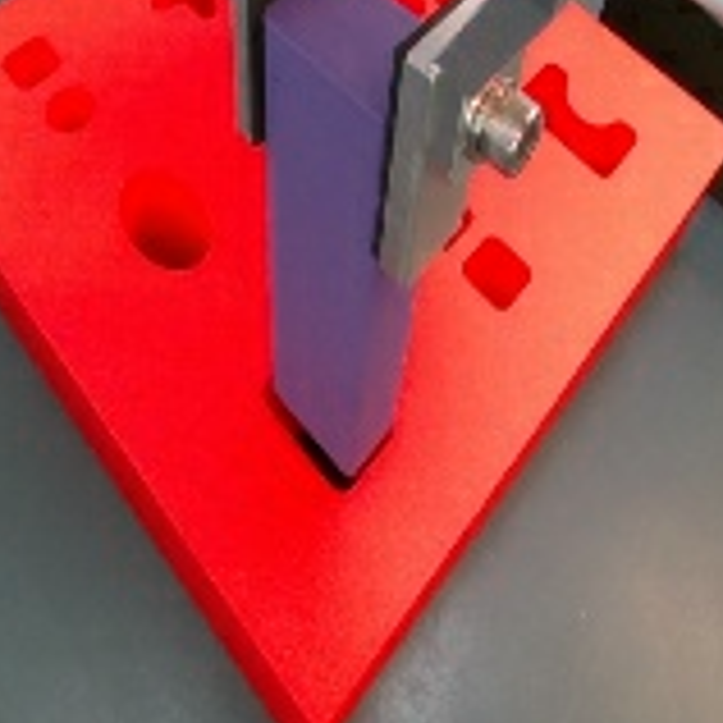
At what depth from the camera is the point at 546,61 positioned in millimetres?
285

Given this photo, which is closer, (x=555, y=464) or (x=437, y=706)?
(x=437, y=706)

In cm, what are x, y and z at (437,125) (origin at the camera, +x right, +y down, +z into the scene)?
(1.2, -2.9, 11.9)

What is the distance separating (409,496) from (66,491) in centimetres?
12.2

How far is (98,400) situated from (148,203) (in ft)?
0.222

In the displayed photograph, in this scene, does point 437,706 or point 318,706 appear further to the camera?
point 437,706

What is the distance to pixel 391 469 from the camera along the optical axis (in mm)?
209

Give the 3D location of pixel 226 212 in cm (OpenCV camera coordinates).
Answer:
(-4.5, -3.8, 23.7)

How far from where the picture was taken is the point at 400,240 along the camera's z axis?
0.447 feet

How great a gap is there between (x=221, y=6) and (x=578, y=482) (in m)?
0.194

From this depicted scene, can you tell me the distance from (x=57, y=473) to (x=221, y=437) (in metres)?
0.079

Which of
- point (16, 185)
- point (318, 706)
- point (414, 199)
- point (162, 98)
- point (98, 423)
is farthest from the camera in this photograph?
point (162, 98)

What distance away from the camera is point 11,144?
237 millimetres

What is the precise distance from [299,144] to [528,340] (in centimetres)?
11.1

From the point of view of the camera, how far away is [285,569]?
0.193 metres

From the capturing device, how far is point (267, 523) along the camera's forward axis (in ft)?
0.648

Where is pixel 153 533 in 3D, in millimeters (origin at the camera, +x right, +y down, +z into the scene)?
(-68, 42, 230)

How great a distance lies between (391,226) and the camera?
0.446 feet

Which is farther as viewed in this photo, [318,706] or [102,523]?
[102,523]

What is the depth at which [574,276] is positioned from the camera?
0.800 ft

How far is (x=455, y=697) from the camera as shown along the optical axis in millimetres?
235

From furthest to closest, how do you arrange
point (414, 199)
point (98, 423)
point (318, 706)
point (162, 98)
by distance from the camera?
1. point (162, 98)
2. point (98, 423)
3. point (318, 706)
4. point (414, 199)

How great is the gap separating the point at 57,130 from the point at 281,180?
0.139 metres
